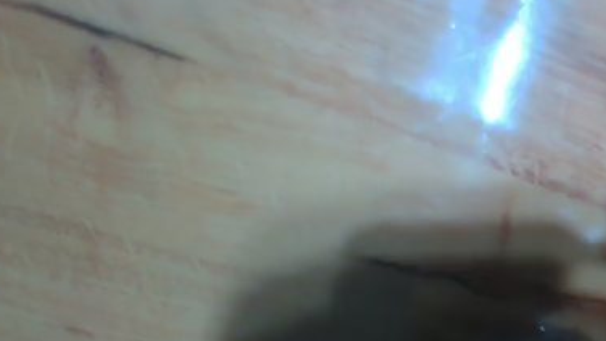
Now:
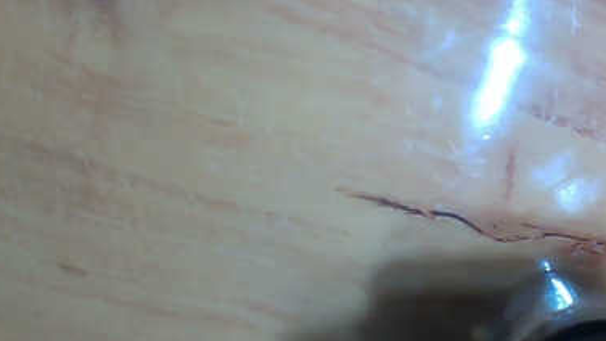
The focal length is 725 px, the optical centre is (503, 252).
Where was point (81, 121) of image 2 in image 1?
[86, 191]
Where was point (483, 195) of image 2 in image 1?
[478, 257]
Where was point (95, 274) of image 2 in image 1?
[103, 337]
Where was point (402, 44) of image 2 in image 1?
[400, 114]
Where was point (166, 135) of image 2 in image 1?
[170, 204]
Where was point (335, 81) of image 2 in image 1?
[335, 150]
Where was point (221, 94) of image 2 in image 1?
[223, 163]
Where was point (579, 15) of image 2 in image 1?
[570, 85]
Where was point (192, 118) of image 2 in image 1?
[195, 187]
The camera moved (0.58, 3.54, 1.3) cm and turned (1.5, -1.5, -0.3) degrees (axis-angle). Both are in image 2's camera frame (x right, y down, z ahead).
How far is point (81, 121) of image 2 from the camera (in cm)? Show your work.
Match in image 1: (86, 191)
Lens distortion: small
Without the rotation = (86, 191) rotated by (-1.5, 1.5, 0.3) degrees = (112, 209)
Shift in y = 209 - 121 = 88 px
Pixels from centre = 209 - 252 = -43 px
Depth = (focal length · move down - pixels from centre · move ahead) / shift = (725 · 3.54 - (-43) · 1.3) / 88 = (2566.5 - (-55.9)) / 88 = 2622.4 / 88 = 29.8 cm
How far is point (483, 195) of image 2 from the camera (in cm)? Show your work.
Match in image 1: (478, 257)
Lens distortion: small
Without the rotation = (478, 257) rotated by (-1.5, 1.5, 0.3) degrees = (497, 276)
Shift in y = 276 - 195 = 81 px
Pixels from centre = 276 - 252 = 24 px
Depth = (focal length · move down - pixels from centre · move ahead) / shift = (725 · 3.54 - 24 · 1.3) / 81 = (2566.5 - 31.2) / 81 = 2535.3 / 81 = 31.3 cm
